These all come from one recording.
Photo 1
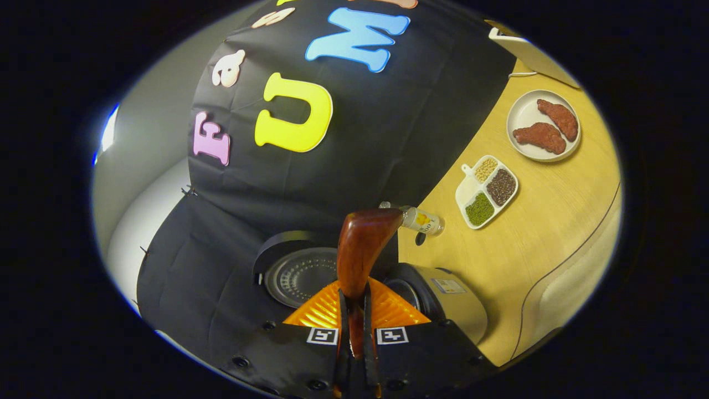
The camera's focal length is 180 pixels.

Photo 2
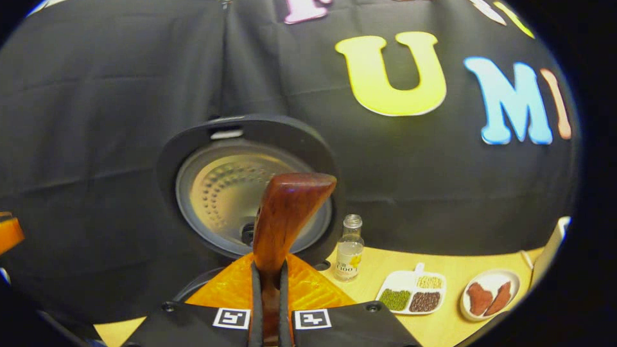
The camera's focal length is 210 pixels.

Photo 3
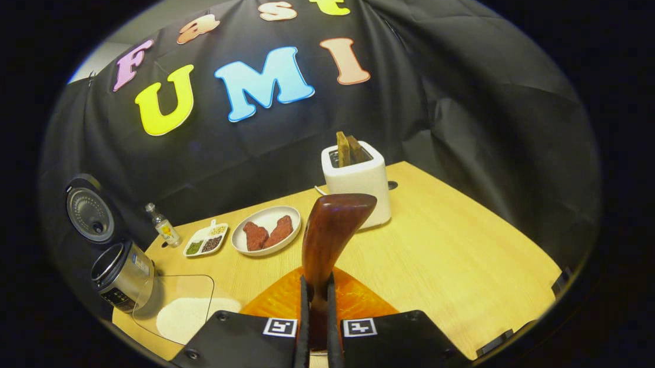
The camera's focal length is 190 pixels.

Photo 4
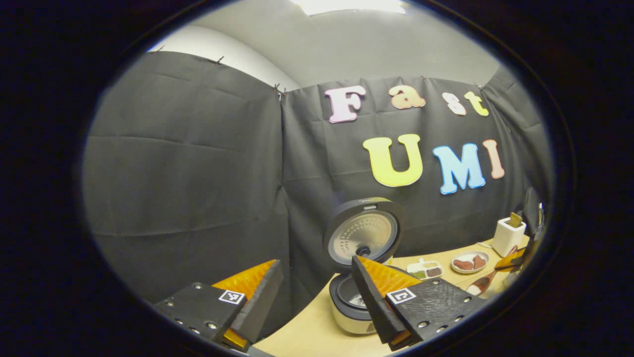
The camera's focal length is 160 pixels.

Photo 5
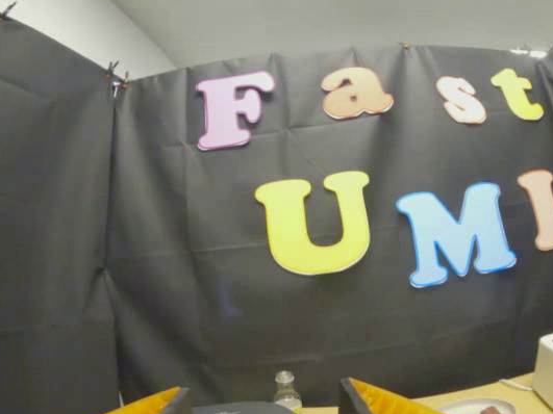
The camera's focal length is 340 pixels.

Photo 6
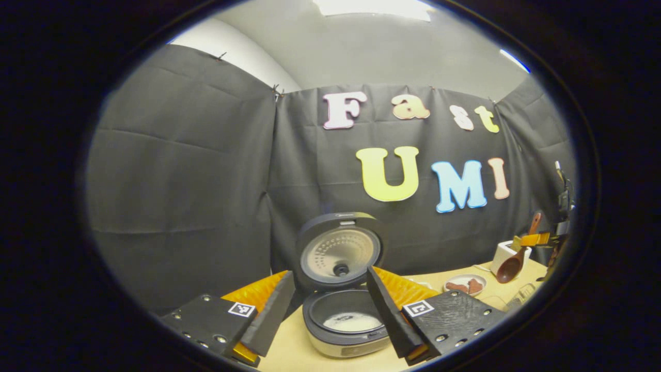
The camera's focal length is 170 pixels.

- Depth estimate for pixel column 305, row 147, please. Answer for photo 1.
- 0.656 meters
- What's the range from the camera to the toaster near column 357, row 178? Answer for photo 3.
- 0.328 meters
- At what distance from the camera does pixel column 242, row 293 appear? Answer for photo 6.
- 0.090 meters
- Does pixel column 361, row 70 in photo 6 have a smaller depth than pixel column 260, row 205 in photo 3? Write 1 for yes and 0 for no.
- 0
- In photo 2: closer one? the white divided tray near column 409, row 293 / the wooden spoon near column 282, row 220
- The wooden spoon
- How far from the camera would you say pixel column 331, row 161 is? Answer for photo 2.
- 0.197 meters
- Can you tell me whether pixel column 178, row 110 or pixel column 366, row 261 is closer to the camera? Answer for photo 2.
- Pixel column 366, row 261
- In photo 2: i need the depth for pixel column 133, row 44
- 0.489 meters
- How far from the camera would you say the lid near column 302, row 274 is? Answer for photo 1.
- 0.362 meters
